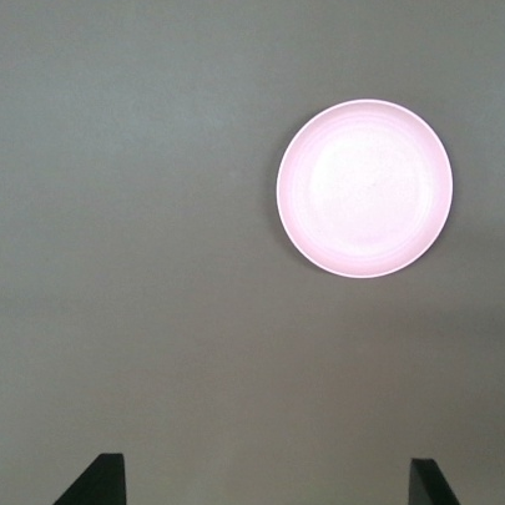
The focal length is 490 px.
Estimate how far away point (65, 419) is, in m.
0.677
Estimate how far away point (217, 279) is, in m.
0.610
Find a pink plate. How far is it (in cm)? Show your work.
Location: (364, 176)
Endpoints: (364, 100), (364, 277)
Size in pixels = 277 - 100 = 177 px
Actual size ≈ 19.8 cm
Depth = focal length · actual size / size in pixels = 490 · 19.8 / 177 = 54.8 cm
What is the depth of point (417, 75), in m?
0.535
